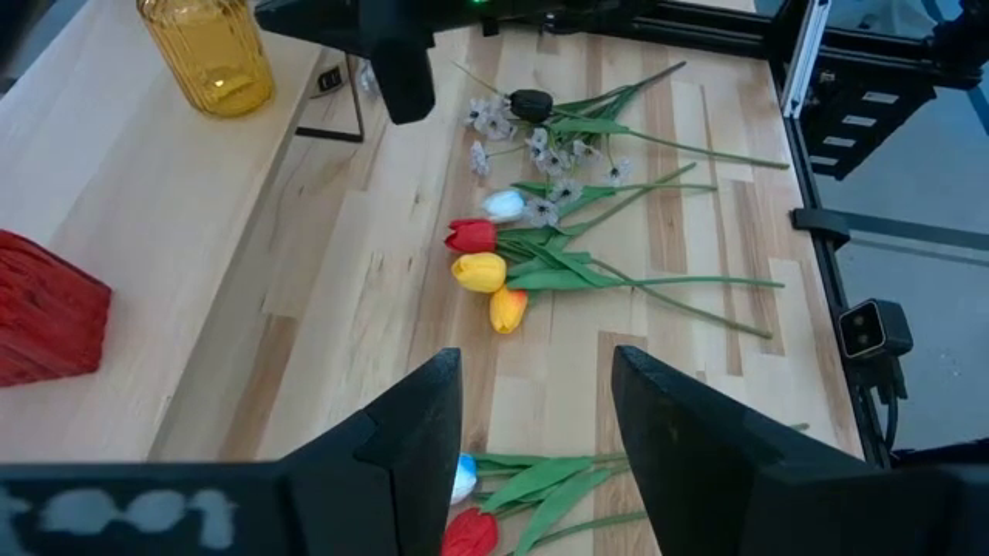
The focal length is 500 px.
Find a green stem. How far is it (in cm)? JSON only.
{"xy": [623, 518], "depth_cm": 38.3}
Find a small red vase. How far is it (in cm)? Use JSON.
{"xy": [53, 298], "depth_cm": 23.8}
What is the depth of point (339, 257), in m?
0.474
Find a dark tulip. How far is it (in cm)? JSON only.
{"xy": [530, 101], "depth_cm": 53.9}
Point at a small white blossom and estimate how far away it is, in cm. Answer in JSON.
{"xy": [541, 209], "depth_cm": 48.8}
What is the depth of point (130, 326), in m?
0.271
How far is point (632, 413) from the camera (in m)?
0.093
